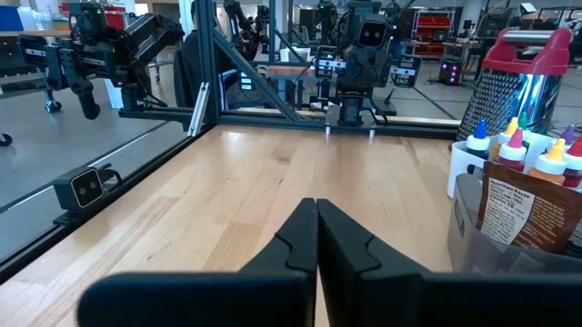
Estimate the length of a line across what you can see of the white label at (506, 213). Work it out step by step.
True size ~ 3.6 cm
Endpoints: (487, 207), (526, 220)
Apparent size = sqrt((526 - 487)**2 + (220 - 207)**2) = 41 px
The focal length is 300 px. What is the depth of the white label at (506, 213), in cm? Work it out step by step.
Distance from the camera = focal length * true size / apparent size = 300 * 3.6 / 41 = 26.3 cm
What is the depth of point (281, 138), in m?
0.699
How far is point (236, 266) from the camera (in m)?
0.321
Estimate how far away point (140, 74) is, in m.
0.777
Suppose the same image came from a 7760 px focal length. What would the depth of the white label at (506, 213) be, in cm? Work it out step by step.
Distance from the camera = focal length * true size / apparent size = 7760 * 3.6 / 41 = 681.4 cm
